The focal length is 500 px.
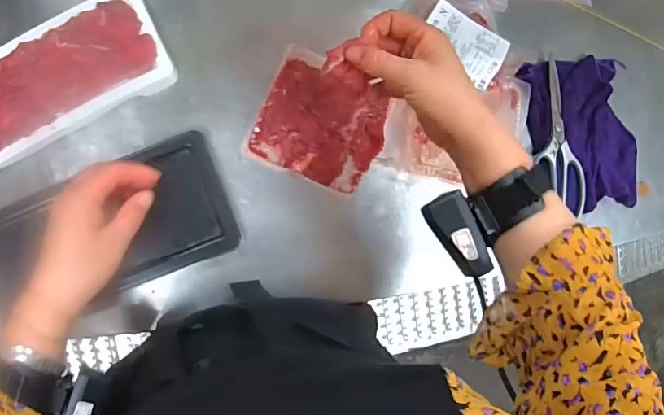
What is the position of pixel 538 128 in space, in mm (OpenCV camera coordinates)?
(270, -101, 602)

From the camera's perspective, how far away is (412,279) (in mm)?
1433

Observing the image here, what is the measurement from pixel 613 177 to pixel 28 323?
70.6cm

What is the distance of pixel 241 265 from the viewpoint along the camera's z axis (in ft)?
1.70

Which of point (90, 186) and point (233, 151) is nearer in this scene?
point (90, 186)

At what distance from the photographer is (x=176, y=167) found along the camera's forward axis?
48.4 cm

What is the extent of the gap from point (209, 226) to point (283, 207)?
0.267 feet

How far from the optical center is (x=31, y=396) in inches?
11.60

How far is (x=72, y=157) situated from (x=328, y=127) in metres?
0.28

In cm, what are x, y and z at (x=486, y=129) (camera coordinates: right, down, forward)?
(11.6, -5.7, 35.7)

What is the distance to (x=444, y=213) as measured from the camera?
0.37m

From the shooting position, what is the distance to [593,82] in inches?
24.80

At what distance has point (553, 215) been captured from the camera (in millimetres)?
350

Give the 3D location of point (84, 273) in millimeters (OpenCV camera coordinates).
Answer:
(-174, 48, 320)

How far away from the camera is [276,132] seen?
0.53 metres

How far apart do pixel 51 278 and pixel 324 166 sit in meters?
0.31

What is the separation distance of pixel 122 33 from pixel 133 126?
0.10m

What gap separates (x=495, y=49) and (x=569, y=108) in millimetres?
152

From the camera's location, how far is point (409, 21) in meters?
0.38
